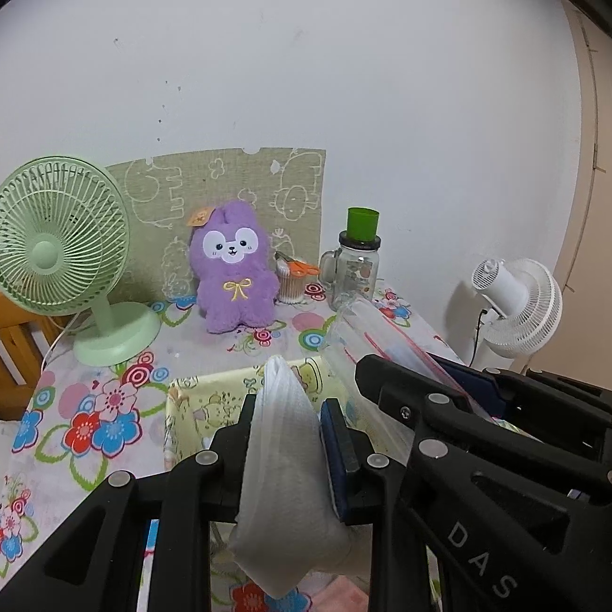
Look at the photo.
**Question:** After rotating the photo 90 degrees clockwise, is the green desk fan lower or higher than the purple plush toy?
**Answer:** higher

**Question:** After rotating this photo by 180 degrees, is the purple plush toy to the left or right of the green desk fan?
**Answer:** left

